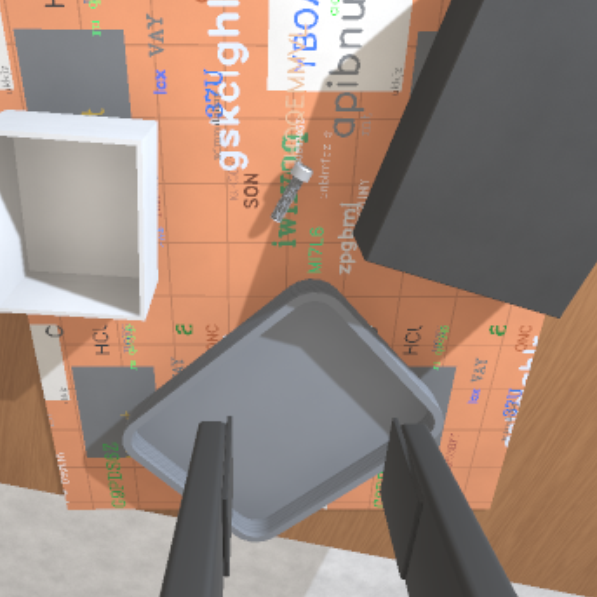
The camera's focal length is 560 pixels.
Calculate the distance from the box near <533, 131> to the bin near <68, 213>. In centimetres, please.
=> about 27.3 centimetres
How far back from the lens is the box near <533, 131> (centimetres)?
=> about 30.4 centimetres
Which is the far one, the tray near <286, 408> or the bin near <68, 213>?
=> the tray
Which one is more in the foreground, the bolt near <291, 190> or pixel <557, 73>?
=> pixel <557, 73>
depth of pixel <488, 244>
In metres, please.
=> about 0.332 metres
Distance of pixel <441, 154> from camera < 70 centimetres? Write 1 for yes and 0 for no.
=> 1
